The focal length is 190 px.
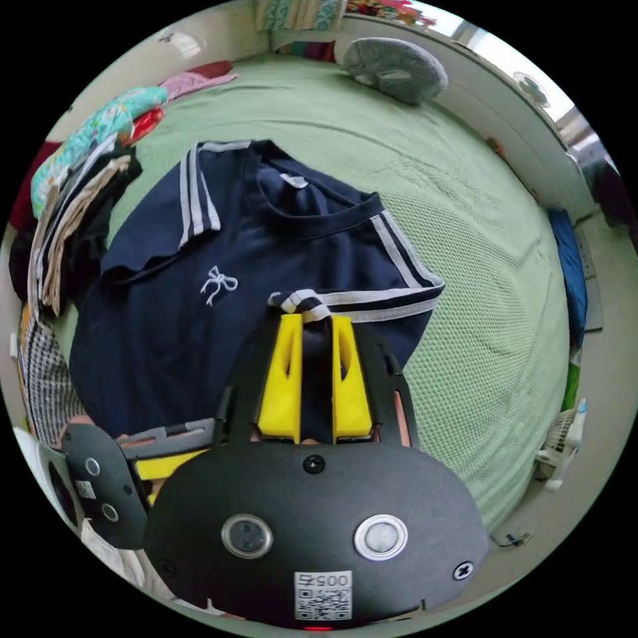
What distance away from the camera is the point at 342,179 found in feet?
0.77

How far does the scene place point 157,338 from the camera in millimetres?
188

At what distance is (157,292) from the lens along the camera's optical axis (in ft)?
0.63

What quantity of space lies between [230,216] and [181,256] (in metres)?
0.09

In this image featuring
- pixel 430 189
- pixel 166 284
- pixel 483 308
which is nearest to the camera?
pixel 166 284

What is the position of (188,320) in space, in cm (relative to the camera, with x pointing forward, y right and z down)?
(19.7, -16.5, -0.4)

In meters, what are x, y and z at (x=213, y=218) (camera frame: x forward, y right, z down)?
(0.201, -0.144, -0.142)

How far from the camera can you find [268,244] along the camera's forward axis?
0.690 feet

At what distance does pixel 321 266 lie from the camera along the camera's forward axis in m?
0.22

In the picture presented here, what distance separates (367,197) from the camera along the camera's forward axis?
0.22 m

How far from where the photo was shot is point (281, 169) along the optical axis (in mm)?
216

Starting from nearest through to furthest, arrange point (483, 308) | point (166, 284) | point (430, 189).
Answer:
point (166, 284), point (483, 308), point (430, 189)

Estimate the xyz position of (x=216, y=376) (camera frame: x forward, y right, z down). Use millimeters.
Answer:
(193, -123, 61)

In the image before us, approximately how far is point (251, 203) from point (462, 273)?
333mm

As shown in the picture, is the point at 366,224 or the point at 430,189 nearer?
the point at 366,224

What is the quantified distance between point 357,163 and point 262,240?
0.754 ft

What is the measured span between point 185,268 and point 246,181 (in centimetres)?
15.1

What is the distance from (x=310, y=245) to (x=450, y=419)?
0.30 m

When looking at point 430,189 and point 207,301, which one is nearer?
point 207,301

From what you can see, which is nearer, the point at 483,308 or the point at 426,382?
the point at 426,382

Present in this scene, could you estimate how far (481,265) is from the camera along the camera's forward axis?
250 millimetres

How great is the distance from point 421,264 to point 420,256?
0.93 inches

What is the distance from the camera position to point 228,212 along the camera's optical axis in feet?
0.69
